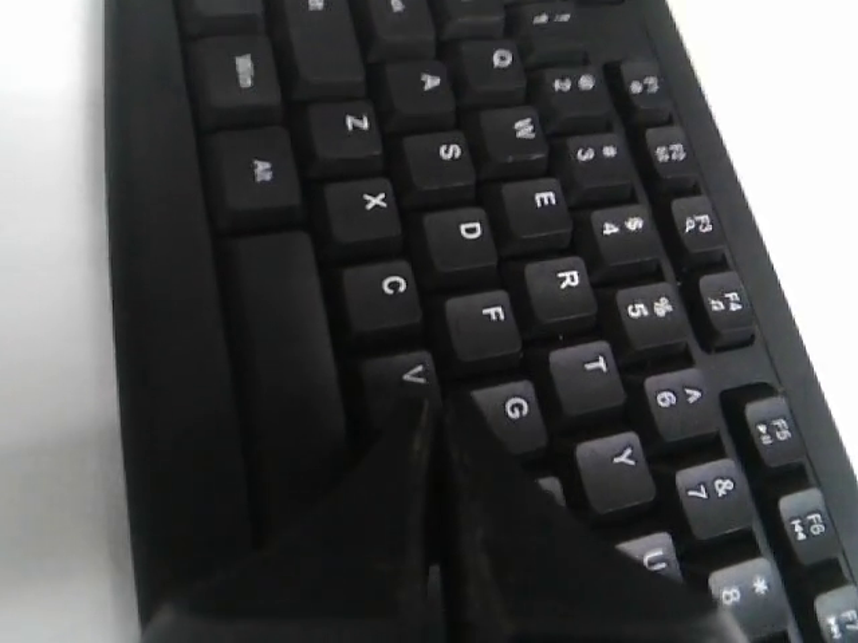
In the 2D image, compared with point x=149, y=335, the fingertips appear lower.
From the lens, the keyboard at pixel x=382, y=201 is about 139 mm away.
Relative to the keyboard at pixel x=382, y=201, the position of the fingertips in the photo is lower.
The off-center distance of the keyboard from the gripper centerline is 11 mm to the left.
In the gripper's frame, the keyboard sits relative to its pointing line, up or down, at 43 mm up.
